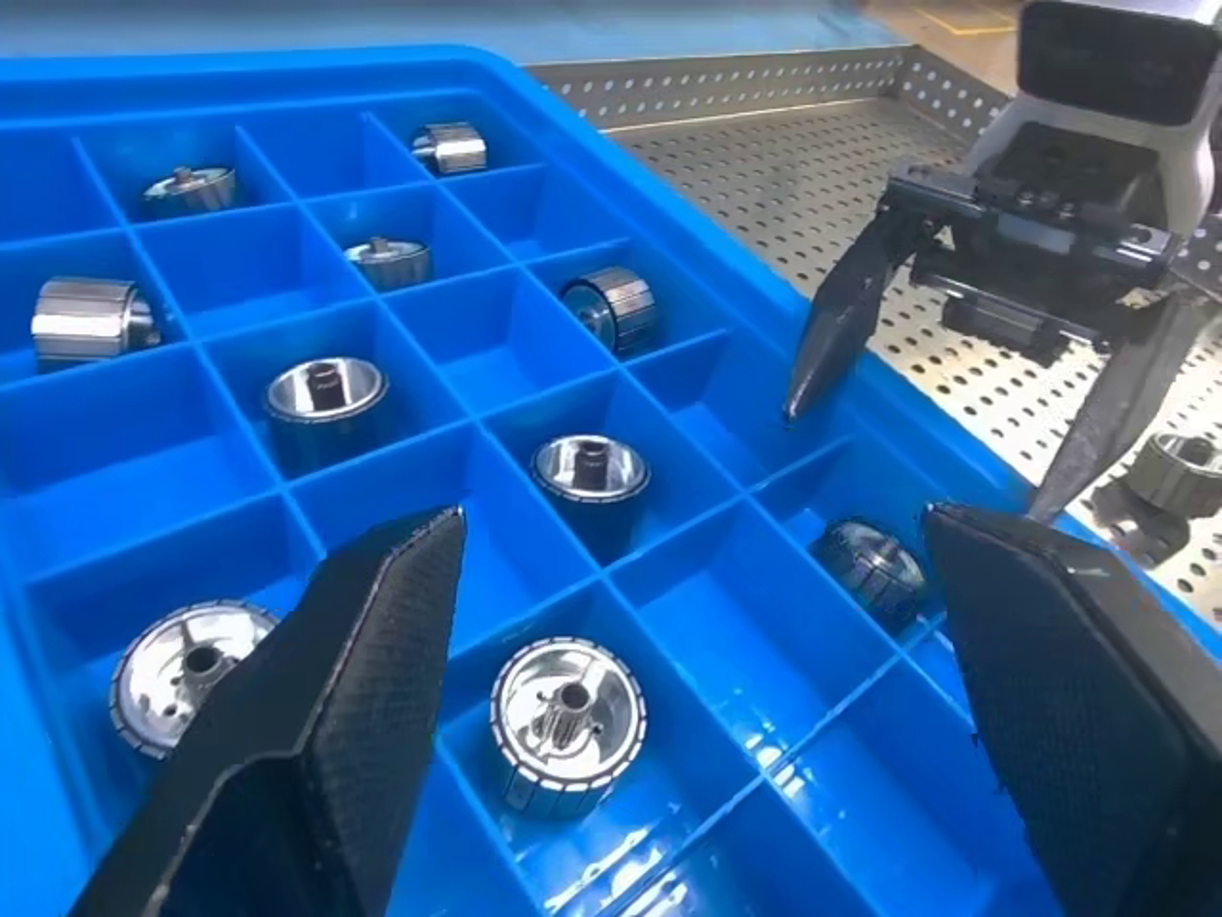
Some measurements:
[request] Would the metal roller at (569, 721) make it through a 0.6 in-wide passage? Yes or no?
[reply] No.
